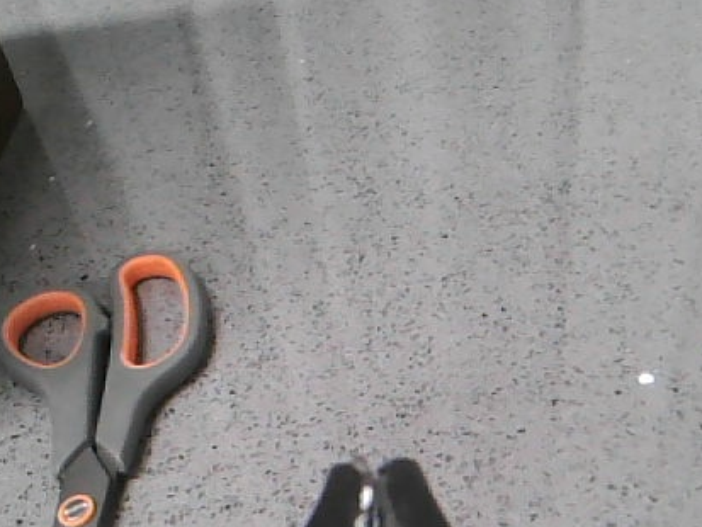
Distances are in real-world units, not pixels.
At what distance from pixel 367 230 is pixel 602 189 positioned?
101 millimetres

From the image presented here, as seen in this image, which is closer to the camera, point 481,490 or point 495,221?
point 481,490

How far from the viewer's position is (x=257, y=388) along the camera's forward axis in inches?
11.32

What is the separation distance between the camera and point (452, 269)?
32.4cm

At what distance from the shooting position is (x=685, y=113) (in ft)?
1.278

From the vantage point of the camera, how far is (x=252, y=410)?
0.280 meters

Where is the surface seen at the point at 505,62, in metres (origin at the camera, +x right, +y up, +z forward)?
(0.083, 0.108, 0.451)

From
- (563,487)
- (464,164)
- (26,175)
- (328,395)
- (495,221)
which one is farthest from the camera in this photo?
(26,175)

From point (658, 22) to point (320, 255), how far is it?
25.5 centimetres

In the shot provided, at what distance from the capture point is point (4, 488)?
26.8 cm

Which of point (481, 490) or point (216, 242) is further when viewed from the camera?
point (216, 242)

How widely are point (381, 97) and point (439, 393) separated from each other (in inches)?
8.16

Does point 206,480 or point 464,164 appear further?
point 464,164

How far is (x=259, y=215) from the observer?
1.209ft

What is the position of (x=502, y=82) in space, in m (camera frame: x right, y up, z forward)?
(0.078, 0.094, 0.433)

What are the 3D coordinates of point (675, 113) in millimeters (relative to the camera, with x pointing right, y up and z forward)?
(152, 70, 391)

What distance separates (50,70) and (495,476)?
384mm

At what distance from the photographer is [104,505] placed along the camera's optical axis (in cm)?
24.9

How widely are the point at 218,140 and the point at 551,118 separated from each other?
0.539 ft

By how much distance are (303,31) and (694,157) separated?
0.817 ft

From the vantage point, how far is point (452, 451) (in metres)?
0.257

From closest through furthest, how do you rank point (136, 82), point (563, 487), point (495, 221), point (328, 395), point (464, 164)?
point (563, 487) < point (328, 395) < point (495, 221) < point (464, 164) < point (136, 82)

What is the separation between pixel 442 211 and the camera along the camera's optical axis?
35.4cm
